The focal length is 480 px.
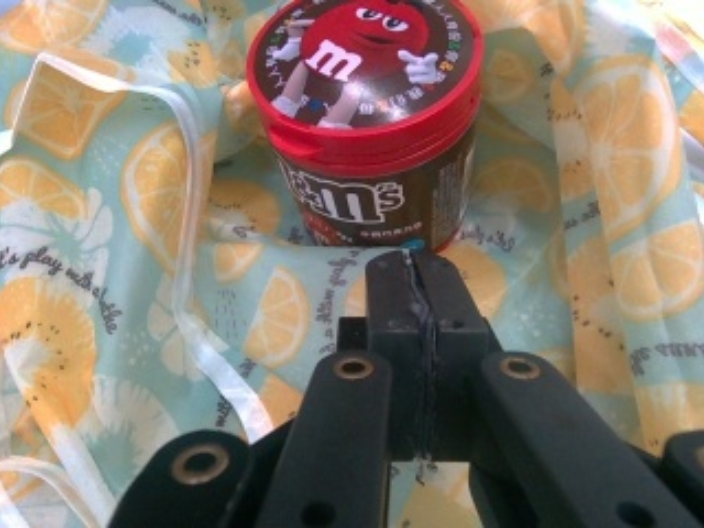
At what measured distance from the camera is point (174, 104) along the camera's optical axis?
149 mm

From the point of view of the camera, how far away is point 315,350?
0.487 ft

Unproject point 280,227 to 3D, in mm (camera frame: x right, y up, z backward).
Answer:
(-27, 14, -183)

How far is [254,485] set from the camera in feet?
0.171

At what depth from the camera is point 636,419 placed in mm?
115

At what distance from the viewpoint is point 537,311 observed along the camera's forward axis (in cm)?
14.6

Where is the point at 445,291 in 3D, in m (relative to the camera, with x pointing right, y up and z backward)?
(0.017, -0.005, -0.084)

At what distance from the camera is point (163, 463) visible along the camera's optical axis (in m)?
0.053

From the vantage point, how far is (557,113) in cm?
14.9

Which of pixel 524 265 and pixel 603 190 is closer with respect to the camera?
pixel 603 190

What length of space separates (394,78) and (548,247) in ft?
0.252

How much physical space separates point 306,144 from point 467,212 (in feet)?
0.262

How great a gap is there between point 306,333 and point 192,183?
0.197ft

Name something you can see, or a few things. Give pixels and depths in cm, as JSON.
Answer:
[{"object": "brown candy tub", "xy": [370, 122], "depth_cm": 11.4}]

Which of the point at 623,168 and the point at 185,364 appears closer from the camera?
the point at 623,168

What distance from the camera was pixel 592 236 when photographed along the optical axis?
13.6 cm

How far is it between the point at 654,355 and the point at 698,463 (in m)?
0.064

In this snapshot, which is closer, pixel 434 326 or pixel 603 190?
pixel 434 326
